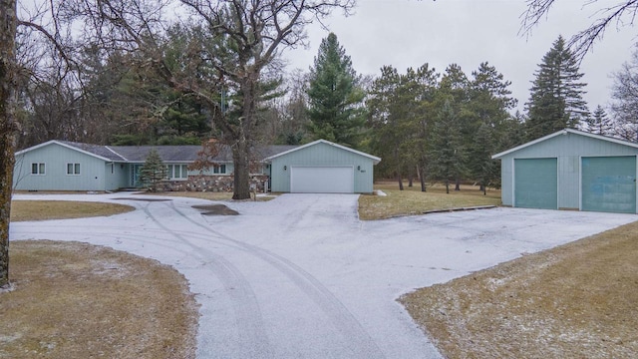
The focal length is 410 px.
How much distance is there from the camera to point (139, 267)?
6547mm

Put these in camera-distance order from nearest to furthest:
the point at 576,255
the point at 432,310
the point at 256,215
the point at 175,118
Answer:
the point at 432,310 < the point at 576,255 < the point at 256,215 < the point at 175,118

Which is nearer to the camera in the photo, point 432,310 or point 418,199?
point 432,310

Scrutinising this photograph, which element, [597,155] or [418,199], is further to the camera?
[418,199]

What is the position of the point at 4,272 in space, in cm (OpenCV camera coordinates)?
(-402, 119, 523)

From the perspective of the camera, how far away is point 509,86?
4853cm

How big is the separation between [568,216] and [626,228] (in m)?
3.31

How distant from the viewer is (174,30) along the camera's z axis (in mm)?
12203

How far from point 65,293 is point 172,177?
79.1 ft

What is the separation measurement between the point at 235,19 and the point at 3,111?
50.1 ft

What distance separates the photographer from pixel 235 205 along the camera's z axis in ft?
55.0

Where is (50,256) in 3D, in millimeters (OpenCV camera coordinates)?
(-4778, 1374, 7270)

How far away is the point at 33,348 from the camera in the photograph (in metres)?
3.44

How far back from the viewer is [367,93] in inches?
1550

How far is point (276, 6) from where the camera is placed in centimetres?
1773

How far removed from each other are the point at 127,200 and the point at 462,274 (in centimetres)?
1667

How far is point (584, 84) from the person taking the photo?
121 ft

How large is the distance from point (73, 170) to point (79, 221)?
15.4 m

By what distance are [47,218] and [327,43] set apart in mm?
27577

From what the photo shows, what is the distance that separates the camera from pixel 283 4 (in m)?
17.7

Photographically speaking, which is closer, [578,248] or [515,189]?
[578,248]

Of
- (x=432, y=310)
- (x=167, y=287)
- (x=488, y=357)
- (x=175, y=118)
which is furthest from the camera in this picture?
(x=175, y=118)

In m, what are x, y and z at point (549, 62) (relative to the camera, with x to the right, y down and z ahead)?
(20.61, -10.46, 36.50)
